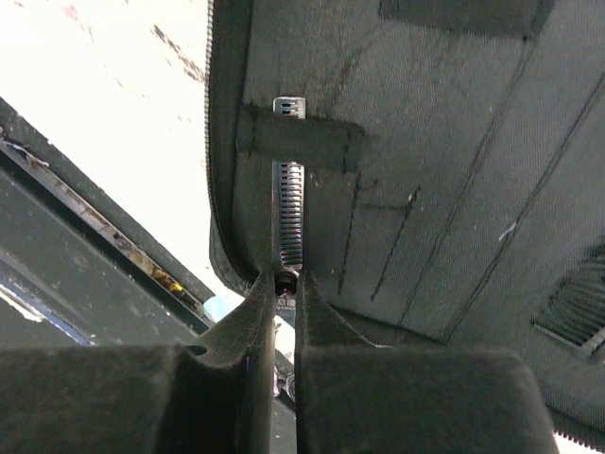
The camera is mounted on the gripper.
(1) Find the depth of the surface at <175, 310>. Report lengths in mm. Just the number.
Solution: 191
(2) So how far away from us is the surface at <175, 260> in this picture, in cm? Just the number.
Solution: 18.2
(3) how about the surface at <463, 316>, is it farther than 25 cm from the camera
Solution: No
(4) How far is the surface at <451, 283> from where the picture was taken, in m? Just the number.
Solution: 0.143
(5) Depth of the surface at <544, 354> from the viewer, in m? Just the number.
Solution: 0.138
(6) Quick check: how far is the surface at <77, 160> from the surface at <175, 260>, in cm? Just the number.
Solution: 6.2
